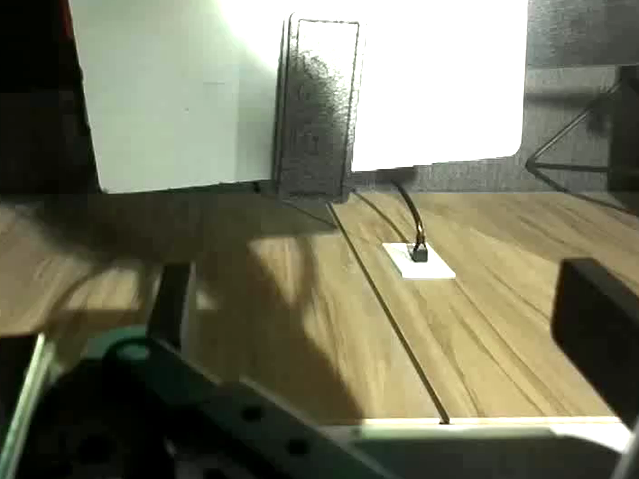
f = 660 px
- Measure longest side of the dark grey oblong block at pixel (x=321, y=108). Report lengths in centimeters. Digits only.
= 12.3
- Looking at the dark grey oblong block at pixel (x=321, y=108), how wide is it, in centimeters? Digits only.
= 5.5
